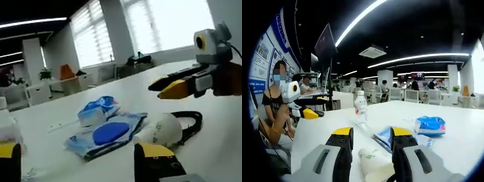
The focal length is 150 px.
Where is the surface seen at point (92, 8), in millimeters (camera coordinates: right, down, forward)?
(-670, -2206, 3570)

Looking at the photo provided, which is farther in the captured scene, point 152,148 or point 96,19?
point 96,19

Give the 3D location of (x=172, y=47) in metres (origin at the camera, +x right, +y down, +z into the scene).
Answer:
(0.928, -0.712, 2.476)

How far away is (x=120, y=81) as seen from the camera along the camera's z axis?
1.303 m

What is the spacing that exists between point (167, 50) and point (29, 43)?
4.412 meters

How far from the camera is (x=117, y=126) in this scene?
429 mm

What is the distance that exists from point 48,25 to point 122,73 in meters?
3.373

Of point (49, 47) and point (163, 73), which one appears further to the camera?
point (49, 47)

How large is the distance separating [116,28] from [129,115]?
3.078m

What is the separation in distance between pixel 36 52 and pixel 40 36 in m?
0.684

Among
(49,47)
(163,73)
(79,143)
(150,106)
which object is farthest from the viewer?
(49,47)

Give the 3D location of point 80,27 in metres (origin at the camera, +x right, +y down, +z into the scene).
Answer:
(-1.177, -1.948, 4.185)

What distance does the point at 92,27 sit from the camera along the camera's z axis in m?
3.819

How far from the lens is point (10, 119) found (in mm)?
215

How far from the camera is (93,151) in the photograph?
1.068 ft

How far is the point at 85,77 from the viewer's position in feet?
11.308

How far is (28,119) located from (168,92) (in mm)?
643

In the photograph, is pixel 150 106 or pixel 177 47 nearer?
pixel 150 106

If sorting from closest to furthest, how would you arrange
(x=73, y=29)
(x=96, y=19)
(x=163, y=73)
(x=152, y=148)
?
(x=152, y=148) → (x=163, y=73) → (x=96, y=19) → (x=73, y=29)

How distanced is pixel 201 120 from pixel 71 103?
686 millimetres

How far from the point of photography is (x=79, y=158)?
0.316 metres

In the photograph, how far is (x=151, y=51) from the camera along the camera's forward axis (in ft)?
9.224

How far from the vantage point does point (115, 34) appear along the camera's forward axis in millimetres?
3286
